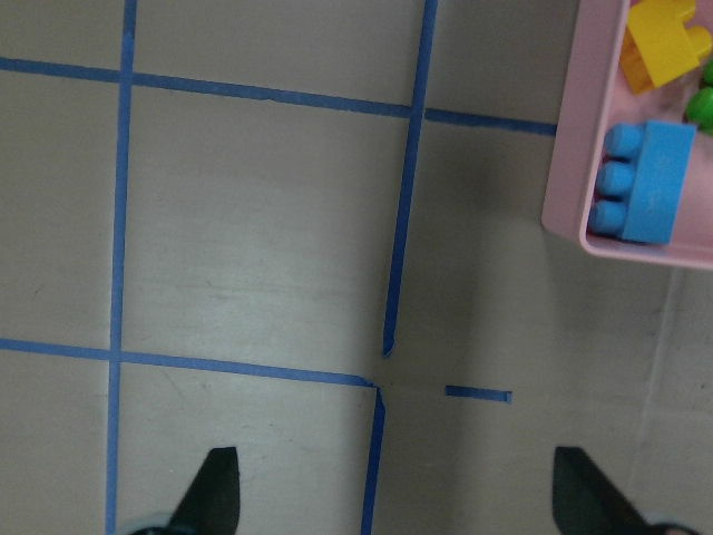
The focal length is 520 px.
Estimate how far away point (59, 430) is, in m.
0.471
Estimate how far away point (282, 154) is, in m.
0.433
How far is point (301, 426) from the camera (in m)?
0.470
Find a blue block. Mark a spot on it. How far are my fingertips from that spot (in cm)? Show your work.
Where the fingertips would meet: pixel (399, 455), depth ≈ 16.0 cm
Blue block: pixel (640, 183), depth ≈ 40.3 cm
Forward = object depth − fingertip depth = 40.3 − 16.0 = 24.3 cm
Right of the fingertips ≈ 20.7 cm
Down from the fingertips ≈ -12.5 cm
Distance = √(forward² + right² + down²) = √(24.3² + 20.7² + (-12.5)²) = 34.3 cm
